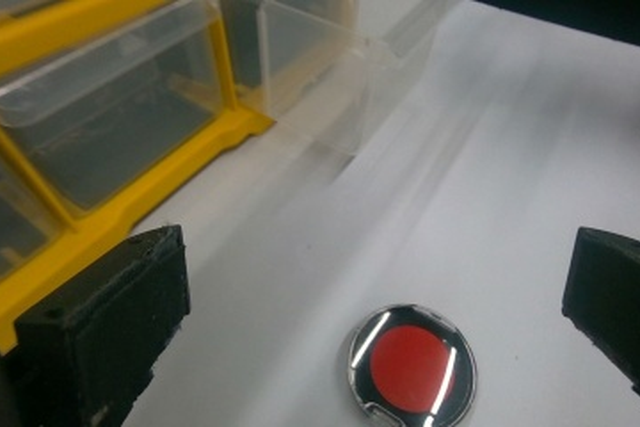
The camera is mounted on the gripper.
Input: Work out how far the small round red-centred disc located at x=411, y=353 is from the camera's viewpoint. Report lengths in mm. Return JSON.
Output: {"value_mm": 189}
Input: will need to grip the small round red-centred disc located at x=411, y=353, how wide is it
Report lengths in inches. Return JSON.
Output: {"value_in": 1.4}
